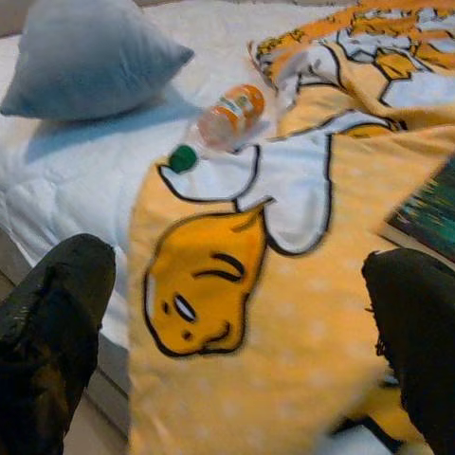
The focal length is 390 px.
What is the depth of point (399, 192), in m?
0.32
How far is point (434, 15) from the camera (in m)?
0.97
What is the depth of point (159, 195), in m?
0.39
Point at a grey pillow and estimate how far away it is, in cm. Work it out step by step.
Position in the image: (93, 61)
Opposite edges: (17, 60), (188, 60)
Span in pixels = 188 - 17 = 171 px
True span ~ 22.7 cm
Depth = focal length * true span / span in pixels = 390 * 22.7 / 171 = 51.8 cm
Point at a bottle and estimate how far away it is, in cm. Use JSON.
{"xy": [226, 120], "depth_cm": 47.1}
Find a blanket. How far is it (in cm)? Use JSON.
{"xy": [253, 332], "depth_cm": 26.0}
